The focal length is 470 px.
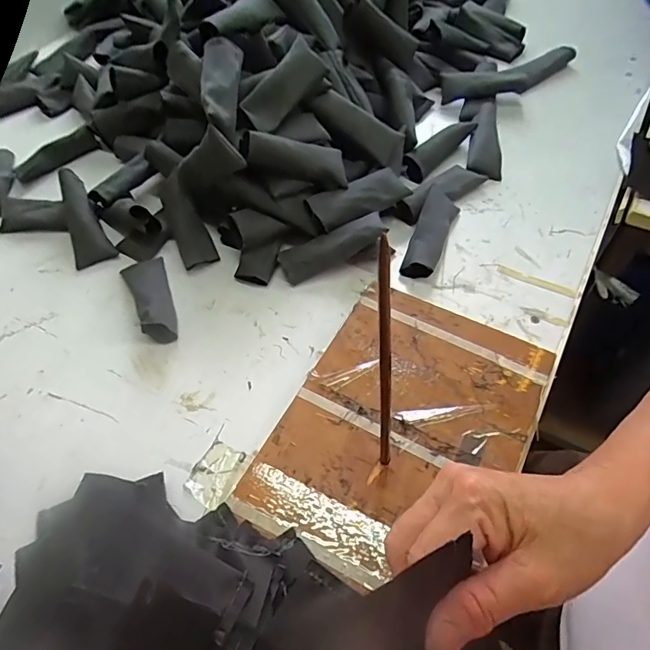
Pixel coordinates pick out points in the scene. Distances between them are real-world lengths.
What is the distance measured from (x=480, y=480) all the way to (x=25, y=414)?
38.6 centimetres

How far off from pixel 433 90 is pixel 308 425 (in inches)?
19.90

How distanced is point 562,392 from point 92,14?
3.469 ft

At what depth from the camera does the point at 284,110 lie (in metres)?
0.46

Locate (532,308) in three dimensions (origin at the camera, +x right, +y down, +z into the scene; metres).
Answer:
(0.196, -0.016, 0.440)

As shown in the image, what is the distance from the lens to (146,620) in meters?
0.29

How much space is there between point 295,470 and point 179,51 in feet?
1.46

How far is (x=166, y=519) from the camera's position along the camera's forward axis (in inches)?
12.89

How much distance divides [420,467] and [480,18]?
0.65 meters

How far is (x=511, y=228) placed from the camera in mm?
504

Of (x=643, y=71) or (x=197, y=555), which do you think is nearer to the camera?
(x=197, y=555)

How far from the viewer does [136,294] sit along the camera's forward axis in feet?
1.50

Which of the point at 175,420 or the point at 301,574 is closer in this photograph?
the point at 301,574

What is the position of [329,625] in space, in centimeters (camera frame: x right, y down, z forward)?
(0.3, 18.7, 28.7)

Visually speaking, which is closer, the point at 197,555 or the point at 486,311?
the point at 197,555

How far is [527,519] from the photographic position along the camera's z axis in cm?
19.2

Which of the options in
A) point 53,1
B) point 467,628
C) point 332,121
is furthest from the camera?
point 53,1

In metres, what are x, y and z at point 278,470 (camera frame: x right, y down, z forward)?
(-0.036, 0.111, 0.358)

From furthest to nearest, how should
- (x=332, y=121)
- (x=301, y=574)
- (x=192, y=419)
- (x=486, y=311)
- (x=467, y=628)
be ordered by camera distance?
(x=332, y=121)
(x=486, y=311)
(x=192, y=419)
(x=301, y=574)
(x=467, y=628)

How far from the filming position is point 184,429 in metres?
0.39

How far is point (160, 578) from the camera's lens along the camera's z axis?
30.1cm

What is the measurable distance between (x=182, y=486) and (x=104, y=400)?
0.370 feet

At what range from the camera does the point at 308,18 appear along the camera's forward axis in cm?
54.1
